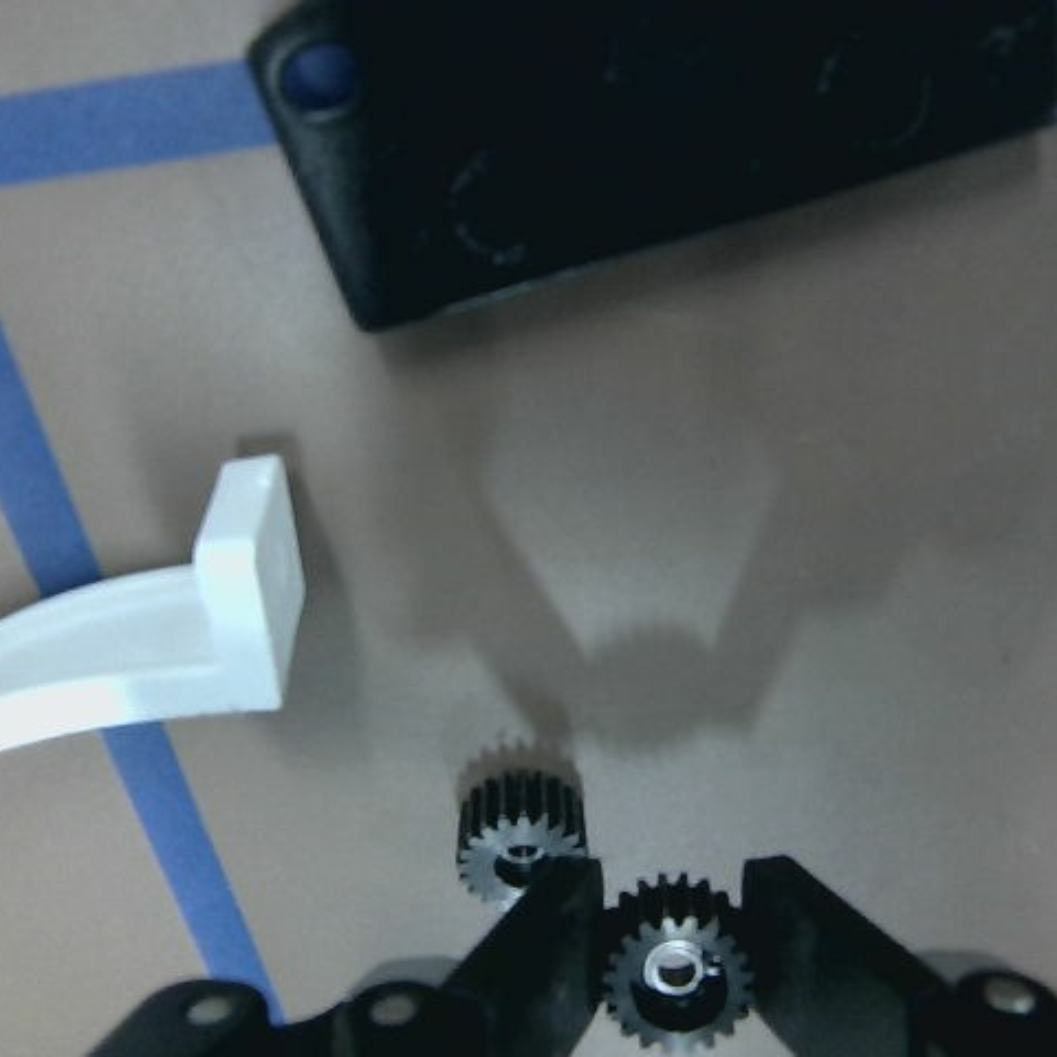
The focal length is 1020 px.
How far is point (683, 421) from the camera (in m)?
0.143
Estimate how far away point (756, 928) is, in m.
0.132
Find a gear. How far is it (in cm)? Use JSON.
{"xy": [522, 820], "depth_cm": 16.1}
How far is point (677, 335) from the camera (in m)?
0.138
